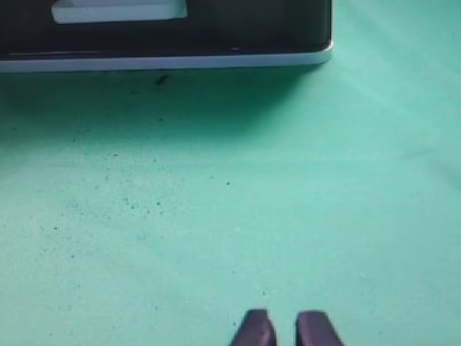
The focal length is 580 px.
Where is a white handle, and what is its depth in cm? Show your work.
Position in the image: (142, 6)
Edges: (53, 10), (185, 5)
Apparent span = √((185 − 53)² + (10 − 5)²) = 132 px
True span ≈ 9.8 cm
Distance = focal length × true span ÷ apparent span = 580 × 9.8 ÷ 132 = 43.1 cm
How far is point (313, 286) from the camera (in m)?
0.288
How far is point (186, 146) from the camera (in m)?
0.396
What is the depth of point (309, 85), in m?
0.456
